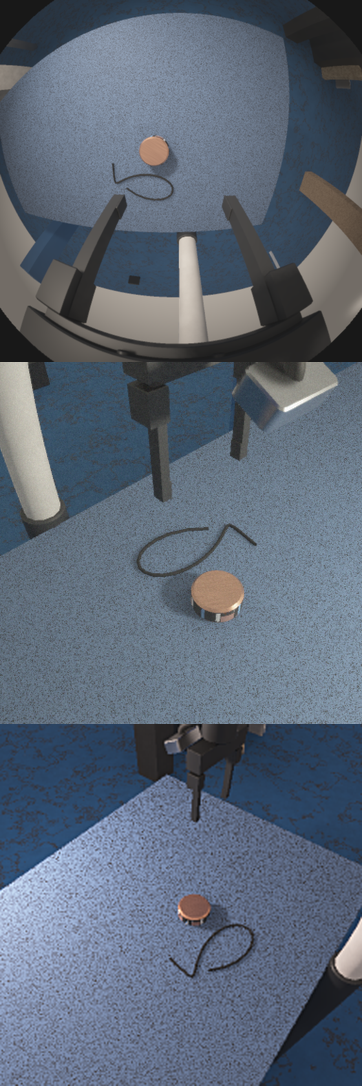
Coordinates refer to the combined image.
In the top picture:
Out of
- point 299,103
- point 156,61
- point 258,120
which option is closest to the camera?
point 156,61

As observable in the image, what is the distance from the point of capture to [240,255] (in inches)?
83.24

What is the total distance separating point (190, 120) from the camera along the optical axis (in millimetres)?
364

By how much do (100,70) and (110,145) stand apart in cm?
25.7

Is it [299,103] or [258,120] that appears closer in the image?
[258,120]

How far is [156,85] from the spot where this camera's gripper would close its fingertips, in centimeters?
34.7

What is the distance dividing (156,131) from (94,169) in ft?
0.843

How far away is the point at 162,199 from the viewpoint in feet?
1.541

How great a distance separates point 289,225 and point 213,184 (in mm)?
2465

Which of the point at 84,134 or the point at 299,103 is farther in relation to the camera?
the point at 299,103

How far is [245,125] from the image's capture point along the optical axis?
1.207ft

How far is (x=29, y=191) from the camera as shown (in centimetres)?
45.4

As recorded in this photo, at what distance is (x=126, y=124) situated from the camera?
0.360 metres

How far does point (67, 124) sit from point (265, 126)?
68.0 centimetres

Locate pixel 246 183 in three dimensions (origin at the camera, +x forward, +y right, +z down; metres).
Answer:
(0.459, 0.237, 0.011)

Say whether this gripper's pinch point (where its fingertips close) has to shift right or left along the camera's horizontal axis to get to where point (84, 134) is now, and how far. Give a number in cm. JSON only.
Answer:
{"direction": "left", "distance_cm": 31.7}

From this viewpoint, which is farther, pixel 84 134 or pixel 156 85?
pixel 84 134

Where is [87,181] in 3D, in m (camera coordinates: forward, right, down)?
(0.439, -0.355, 0.004)

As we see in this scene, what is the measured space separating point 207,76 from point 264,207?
54.5cm

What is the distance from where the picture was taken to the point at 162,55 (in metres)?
0.271

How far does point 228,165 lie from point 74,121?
0.546 metres

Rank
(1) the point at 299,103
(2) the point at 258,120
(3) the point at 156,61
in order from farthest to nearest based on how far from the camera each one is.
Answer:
(1) the point at 299,103 > (2) the point at 258,120 > (3) the point at 156,61

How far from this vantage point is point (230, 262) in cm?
219.2

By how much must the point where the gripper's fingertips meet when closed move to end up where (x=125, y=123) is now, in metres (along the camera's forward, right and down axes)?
(0.234, -0.159, -0.190)

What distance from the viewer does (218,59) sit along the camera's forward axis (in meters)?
0.278

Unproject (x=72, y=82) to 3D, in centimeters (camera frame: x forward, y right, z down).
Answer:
(27.4, -36.9, -33.2)
